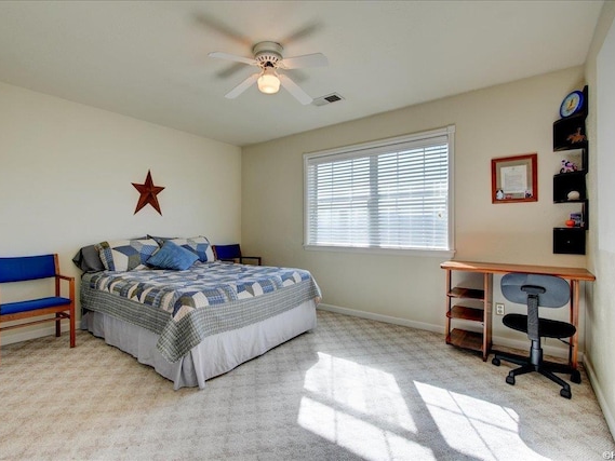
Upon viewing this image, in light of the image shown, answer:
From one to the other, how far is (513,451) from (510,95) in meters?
2.91

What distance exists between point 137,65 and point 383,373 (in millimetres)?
3295

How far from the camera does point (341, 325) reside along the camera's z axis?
3.62m

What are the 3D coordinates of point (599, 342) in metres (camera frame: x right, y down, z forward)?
(1.99, 0.77, 2.13)

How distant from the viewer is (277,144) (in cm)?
479

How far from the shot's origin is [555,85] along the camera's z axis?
2.74 m

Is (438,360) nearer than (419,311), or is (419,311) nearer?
(438,360)

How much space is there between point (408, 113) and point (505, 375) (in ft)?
9.02

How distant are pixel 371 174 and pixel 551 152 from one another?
69.7 inches

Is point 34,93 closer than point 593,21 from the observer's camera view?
No

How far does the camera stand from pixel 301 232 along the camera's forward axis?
4.54 meters

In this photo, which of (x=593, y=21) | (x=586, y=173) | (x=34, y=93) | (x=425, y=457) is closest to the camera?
(x=425, y=457)

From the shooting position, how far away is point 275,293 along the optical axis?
2.89 meters

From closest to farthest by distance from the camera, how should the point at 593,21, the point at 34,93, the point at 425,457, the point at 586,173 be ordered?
1. the point at 425,457
2. the point at 593,21
3. the point at 586,173
4. the point at 34,93

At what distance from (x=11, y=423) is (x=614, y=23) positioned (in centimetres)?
413

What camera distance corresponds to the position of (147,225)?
13.3 ft

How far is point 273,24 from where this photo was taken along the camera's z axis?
2082 millimetres

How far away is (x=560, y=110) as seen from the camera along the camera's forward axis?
2692 mm

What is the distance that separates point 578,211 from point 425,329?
1797mm

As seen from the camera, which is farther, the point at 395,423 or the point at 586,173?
the point at 586,173

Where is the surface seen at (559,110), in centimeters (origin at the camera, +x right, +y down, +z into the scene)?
(220, -105, 271)

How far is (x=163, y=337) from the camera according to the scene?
7.05 ft

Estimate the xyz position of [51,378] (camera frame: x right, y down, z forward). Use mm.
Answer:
(-1958, 1132, 2288)
